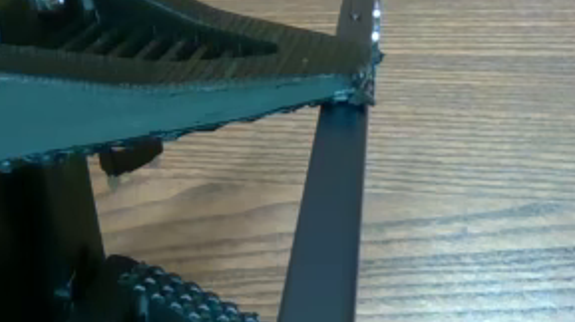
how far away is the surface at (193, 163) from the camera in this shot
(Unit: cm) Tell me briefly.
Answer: The distance between the lens and the surface at (193, 163) is 38.8 cm.
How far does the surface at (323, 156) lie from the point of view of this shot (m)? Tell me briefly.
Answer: In camera coordinates, the surface at (323, 156) has a depth of 0.091 m.
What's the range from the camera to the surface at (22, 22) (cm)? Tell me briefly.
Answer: The estimated depth of the surface at (22, 22) from the camera is 11.4 cm.
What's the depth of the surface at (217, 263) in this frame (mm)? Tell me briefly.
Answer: From the viewpoint of this photo, the surface at (217, 263) is 356 mm away.
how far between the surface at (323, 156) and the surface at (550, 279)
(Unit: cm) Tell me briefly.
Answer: The distance from the surface at (323, 156) to the surface at (550, 279) is 27.2 cm.
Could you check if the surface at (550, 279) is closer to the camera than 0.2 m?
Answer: No.
